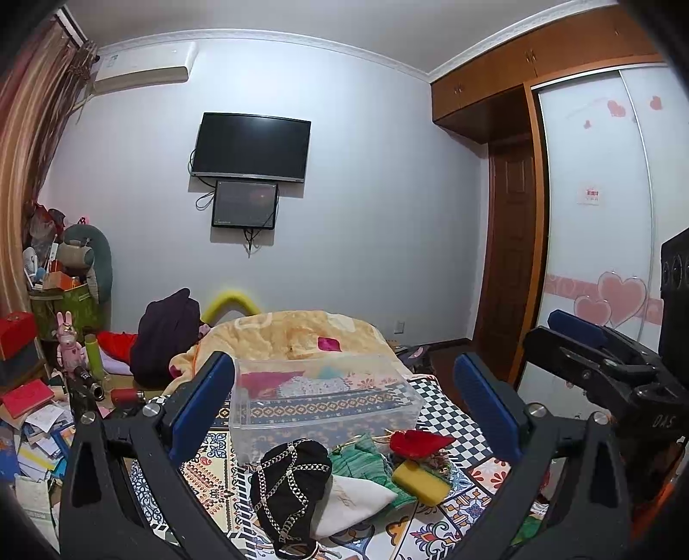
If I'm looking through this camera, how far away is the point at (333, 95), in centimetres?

161.2 centimetres.

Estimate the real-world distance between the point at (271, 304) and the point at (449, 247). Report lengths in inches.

60.3 inches.

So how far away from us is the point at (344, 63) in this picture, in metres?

1.582 metres.

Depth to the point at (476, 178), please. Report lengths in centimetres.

219.9 centimetres.

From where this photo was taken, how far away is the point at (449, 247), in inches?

85.4 inches.

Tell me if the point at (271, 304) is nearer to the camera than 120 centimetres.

No.

